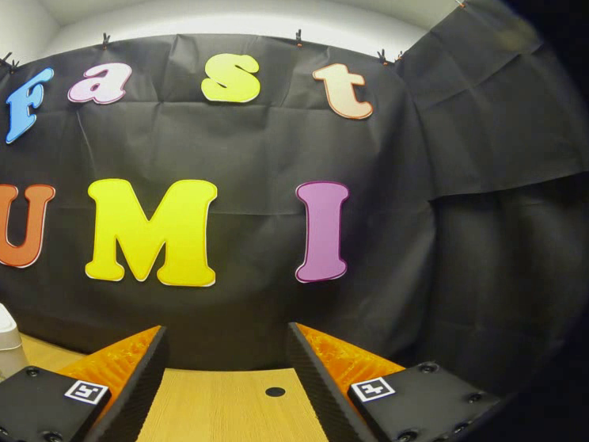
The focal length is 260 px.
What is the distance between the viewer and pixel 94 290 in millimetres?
474

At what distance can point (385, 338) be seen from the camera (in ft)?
2.26

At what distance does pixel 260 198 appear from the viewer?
0.64 meters

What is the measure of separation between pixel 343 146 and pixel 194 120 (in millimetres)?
462

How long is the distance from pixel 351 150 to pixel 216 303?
630 millimetres

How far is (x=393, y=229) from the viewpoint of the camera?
28.79 inches

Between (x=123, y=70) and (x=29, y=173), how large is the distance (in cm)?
51.2

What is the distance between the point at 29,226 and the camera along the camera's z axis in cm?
40.3

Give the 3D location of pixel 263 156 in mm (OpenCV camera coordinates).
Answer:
(-81, -202, 673)

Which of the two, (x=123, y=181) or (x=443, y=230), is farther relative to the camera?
(x=443, y=230)

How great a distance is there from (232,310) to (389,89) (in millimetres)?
1098

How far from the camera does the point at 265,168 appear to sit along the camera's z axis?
66.5cm

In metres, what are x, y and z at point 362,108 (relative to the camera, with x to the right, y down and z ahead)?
(0.280, -0.460, 0.829)

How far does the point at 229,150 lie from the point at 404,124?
0.69 m

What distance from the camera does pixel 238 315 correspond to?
0.59 m

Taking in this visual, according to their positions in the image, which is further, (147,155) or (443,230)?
(443,230)

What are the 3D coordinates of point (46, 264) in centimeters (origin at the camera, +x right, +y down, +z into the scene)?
(-64.2, 14.5, 41.3)

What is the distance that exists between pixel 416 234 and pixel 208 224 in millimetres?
633

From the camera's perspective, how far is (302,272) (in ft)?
2.07

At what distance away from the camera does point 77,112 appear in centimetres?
49.6
